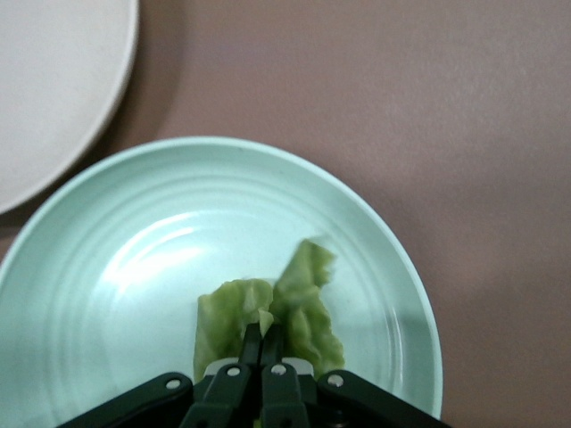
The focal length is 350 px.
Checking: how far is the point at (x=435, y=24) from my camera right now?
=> 6.5 in
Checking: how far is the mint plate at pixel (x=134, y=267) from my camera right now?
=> 6.5 in
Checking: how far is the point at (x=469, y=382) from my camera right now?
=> 6.5 in
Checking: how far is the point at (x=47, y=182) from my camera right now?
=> 6.0 in
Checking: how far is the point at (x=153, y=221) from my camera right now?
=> 6.4 in
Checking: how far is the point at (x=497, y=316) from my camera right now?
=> 6.4 in
